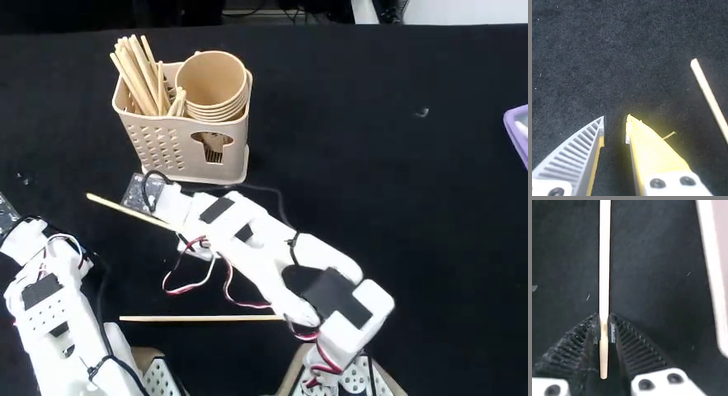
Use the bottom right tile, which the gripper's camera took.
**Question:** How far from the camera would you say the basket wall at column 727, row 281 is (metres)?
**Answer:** 0.128 m

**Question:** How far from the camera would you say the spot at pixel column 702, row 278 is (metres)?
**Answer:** 0.125 m

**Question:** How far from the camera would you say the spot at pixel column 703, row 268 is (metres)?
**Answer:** 0.124 m

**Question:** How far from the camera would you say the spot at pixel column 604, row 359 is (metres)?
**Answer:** 0.126 m

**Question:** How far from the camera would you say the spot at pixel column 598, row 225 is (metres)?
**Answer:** 0.112 m

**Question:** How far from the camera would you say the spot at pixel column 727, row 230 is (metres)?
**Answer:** 0.121 m

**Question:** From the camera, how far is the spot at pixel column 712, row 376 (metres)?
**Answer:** 0.142 m

